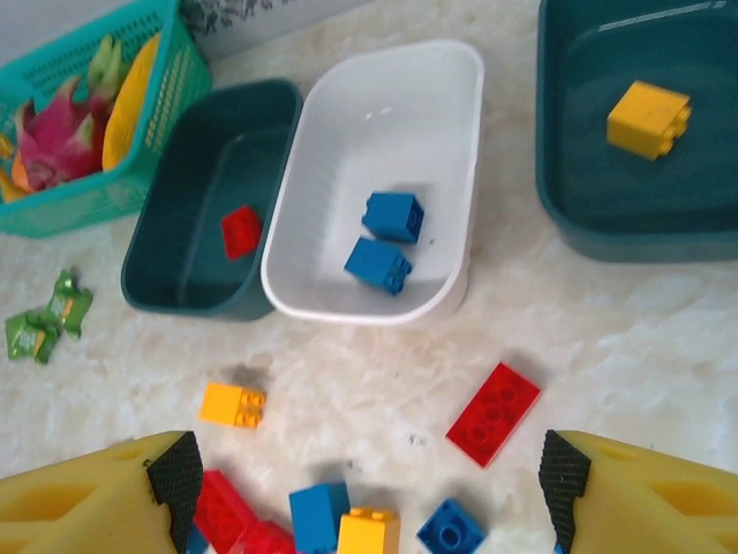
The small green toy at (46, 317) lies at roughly 0.547 m from the camera.
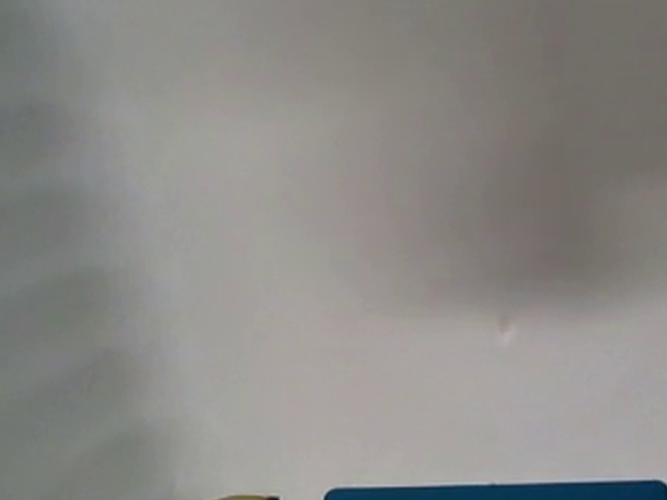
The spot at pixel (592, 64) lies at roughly 0.128 m from the camera.
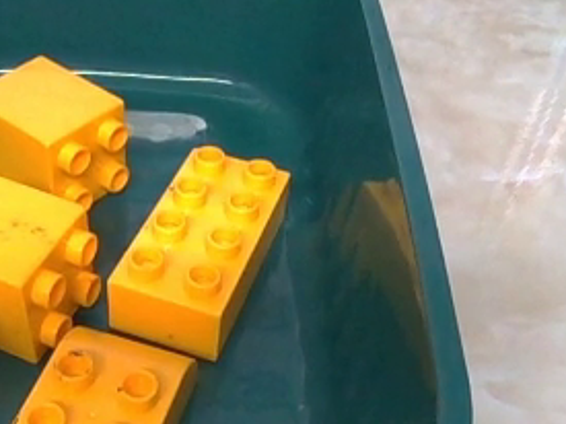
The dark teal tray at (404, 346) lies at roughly 0.160 m from the camera.
